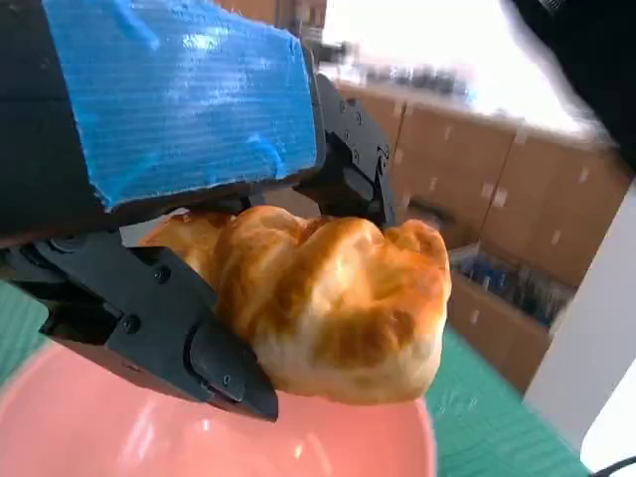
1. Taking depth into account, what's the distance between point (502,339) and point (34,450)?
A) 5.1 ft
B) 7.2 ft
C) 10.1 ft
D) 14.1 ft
A) 5.1 ft
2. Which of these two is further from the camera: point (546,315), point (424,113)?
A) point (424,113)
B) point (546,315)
A) point (424,113)
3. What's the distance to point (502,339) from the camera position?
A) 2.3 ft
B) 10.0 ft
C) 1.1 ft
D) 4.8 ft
D) 4.8 ft
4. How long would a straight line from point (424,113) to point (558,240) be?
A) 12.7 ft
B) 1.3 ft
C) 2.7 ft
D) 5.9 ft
C) 2.7 ft
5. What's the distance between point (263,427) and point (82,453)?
0.3 ft
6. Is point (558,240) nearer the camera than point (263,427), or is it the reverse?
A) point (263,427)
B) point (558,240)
A) point (263,427)
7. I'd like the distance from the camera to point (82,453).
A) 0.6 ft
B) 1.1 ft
A) 0.6 ft
